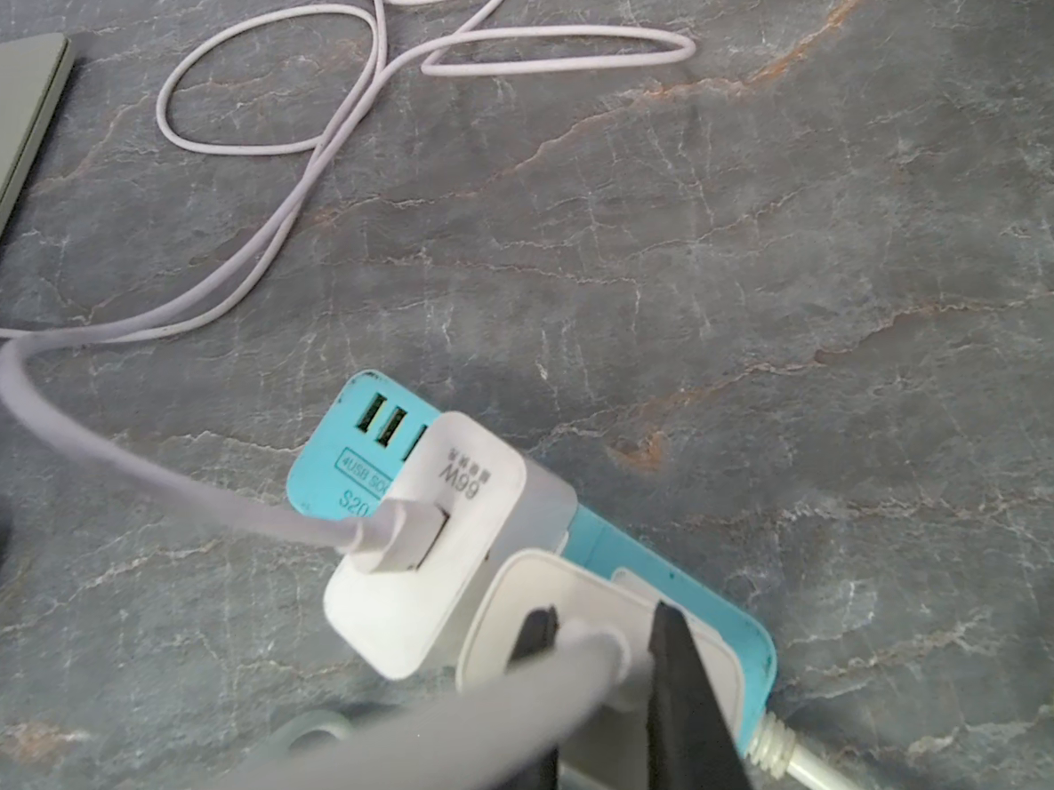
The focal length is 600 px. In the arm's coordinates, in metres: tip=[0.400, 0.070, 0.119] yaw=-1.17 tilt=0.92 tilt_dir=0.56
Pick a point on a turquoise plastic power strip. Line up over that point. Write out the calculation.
Turquoise plastic power strip: pixel (379, 416)
Spot straight below the gripper: (596, 653)
Offset right in the picture ≈ -0.089 m
Offset up in the picture ≈ 0.061 m
Picture right, in the arm's axes = (cos(yaw), sin(yaw)) = (cos(-1.17), sin(-1.17)) = (0.390, -0.921)
Picture up, in the arm's axes = (-sin(yaw), cos(yaw)) = (0.921, 0.390)
Move = offset right × picture right + offset up × picture up = -0.089 × (0.390, -0.921) + 0.061 × (0.921, 0.390) = (0.021, 0.106) m
Target = tip + move = (0.400, 0.070) + (0.021, 0.106) = (0.421, 0.176) m
Distance to move = √(0.021² + 0.106²) = 0.108 m
Already lined up (within 0.02 m)? 0.108 ≥ 0.02, so no
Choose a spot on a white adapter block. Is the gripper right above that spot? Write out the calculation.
White adapter block: pixel (403, 616)
Spot straight below the gripper: (596, 653)
Offset right in the picture ≈ -0.047 m
Offset up in the picture ≈ 0.004 m
Picture right, in the arm's axes = (cos(yaw), sin(yaw)) = (cos(-1.17), sin(-1.17)) = (0.390, -0.921)
Picture up, in the arm's axes = (-sin(yaw), cos(yaw)) = (0.921, 0.390)
Move = offset right × picture right + offset up × picture up = -0.047 × (0.390, -0.921) + 0.004 × (0.921, 0.390) = (-0.015, 0.045) m
Target = tip + move = (0.400, 0.070) + (-0.015, 0.045) = (0.385, 0.115) m
Distance to move = √((-0.015)² + 0.045²) = 0.047 m
Lined up (within 0.02 m)? 0.047 ≥ 0.02, so no
